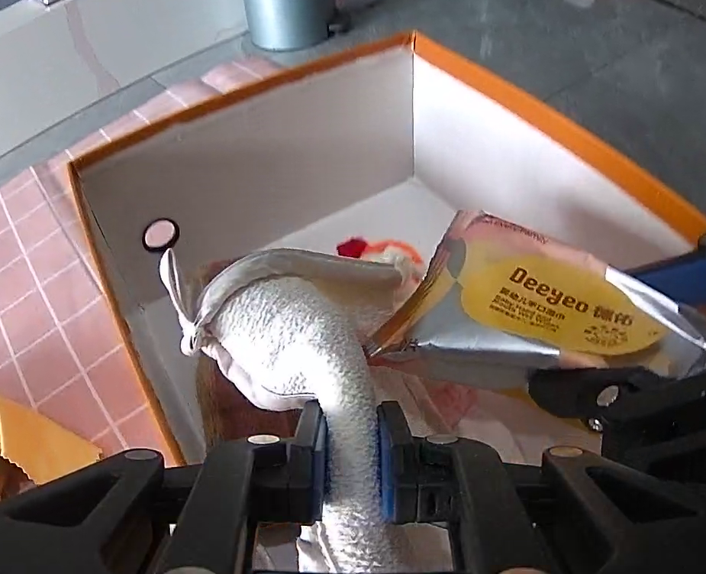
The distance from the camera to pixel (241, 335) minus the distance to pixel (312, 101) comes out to -15.8 centimeters.
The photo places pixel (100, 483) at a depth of 8.3 centimeters.
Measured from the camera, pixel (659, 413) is 11.4 centimeters away.
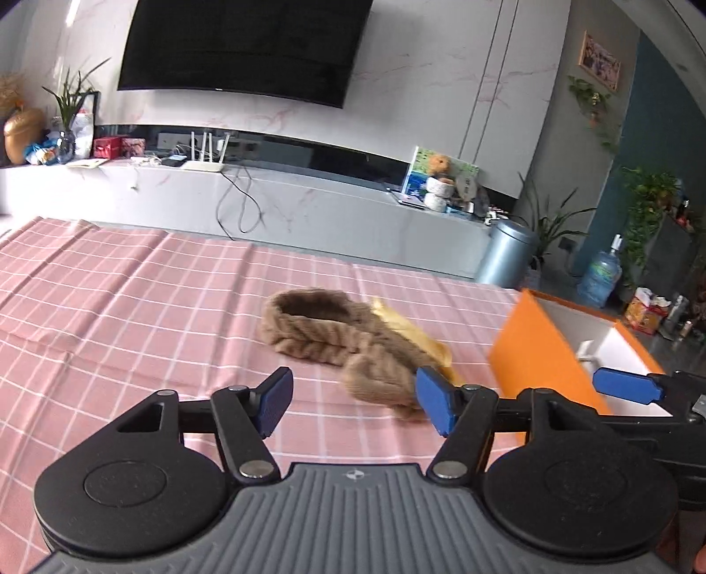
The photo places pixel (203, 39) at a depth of 109.3 centimeters.
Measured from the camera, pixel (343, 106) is 138.5 centimeters away.
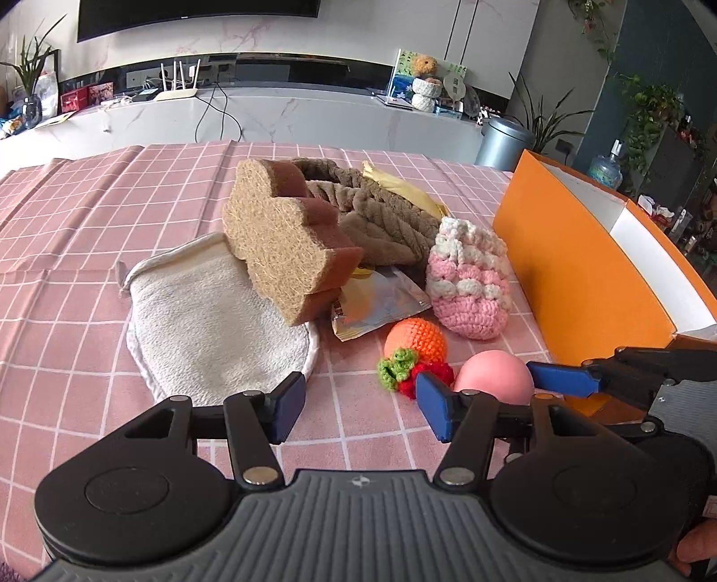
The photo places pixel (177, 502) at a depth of 4.7 centimeters.
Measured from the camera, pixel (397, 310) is 25.1 centimeters away.
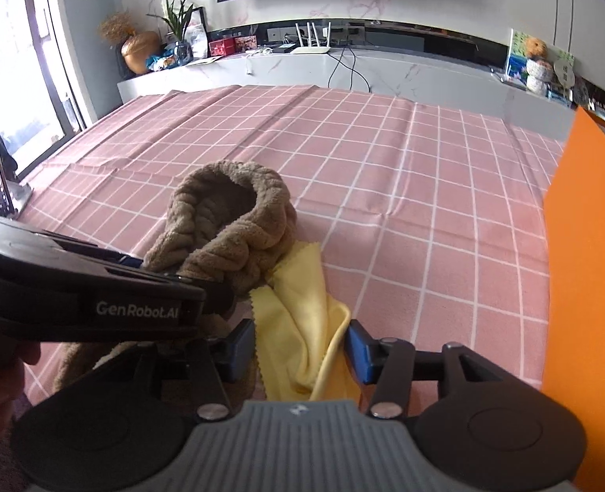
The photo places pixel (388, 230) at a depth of 22.2 centimeters.
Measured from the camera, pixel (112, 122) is 54.5 centimeters away.
